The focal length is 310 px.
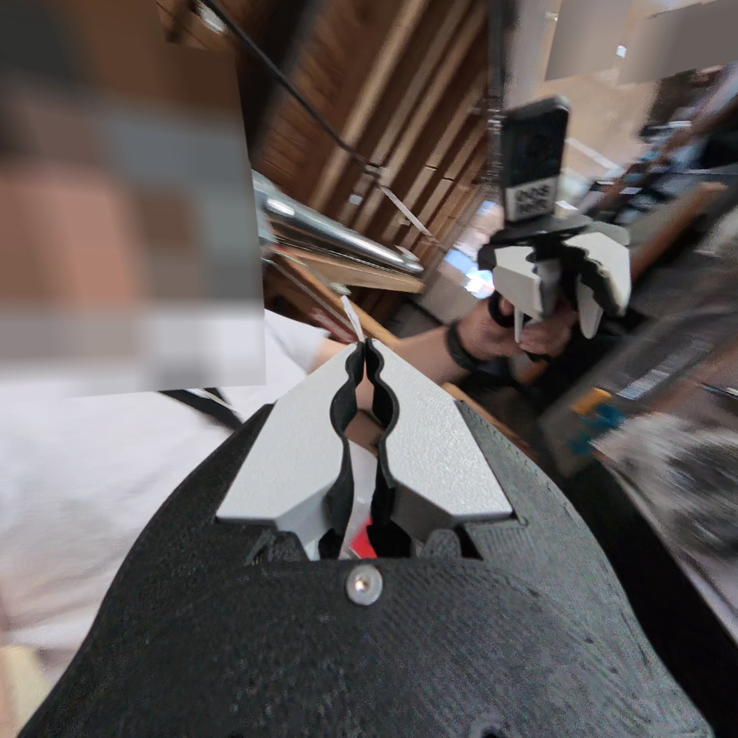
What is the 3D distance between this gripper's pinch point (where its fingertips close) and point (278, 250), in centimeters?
288.4

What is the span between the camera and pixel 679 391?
1.115ft

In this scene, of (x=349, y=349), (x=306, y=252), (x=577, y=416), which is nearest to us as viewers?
(x=349, y=349)

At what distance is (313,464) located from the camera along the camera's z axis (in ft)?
0.25

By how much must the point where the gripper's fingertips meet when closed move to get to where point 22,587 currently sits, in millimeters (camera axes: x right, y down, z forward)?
(-236, 163, 59)

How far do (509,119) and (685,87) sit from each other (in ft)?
11.10

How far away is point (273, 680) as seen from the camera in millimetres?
41

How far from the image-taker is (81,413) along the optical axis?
0.27 metres

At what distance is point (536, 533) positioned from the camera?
6.1cm

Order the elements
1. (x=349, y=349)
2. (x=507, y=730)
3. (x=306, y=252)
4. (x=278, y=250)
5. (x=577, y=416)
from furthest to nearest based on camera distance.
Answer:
1. (x=306, y=252)
2. (x=278, y=250)
3. (x=577, y=416)
4. (x=349, y=349)
5. (x=507, y=730)

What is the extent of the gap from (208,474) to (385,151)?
4815mm

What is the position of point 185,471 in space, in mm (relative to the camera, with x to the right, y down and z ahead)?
(-174, 98, 294)

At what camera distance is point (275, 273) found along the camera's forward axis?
2.74 m

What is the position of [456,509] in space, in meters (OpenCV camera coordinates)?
(0.019, 0.030, 0.065)

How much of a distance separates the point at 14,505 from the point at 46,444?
0.05 meters

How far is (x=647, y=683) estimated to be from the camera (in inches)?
1.70

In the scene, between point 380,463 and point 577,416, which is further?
point 577,416

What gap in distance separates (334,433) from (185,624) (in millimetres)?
47

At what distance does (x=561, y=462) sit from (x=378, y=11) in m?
4.03

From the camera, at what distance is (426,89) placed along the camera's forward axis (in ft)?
12.64

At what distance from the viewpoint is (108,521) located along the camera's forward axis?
0.24 m

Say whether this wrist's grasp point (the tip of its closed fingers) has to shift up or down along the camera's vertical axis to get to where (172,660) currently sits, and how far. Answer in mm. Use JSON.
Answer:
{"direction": "down", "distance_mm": 53}

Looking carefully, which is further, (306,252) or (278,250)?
(306,252)

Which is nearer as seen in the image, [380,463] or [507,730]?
[507,730]

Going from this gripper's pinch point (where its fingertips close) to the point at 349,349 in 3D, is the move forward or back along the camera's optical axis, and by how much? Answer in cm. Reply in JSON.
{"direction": "back", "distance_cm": 3.0}

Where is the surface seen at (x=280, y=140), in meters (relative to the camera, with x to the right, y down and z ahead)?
(-0.849, -2.184, 2.955)

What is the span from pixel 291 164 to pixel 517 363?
3243mm
